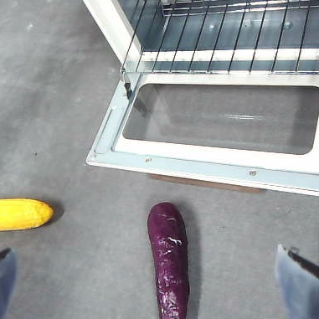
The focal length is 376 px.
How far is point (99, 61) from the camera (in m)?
0.596
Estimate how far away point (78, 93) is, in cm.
58.3
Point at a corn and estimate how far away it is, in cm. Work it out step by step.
Pixel: (7, 213)
Edge pixels: (6, 199), (7, 231)
Size in pixels = √((7 − 6)² + (231 − 199)²) = 32 px
Physical size ≈ 4.1 cm
Depth = focal length × physical size ÷ size in pixels = 376 × 4.1 ÷ 32 = 48.2 cm
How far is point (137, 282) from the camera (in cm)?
42.6
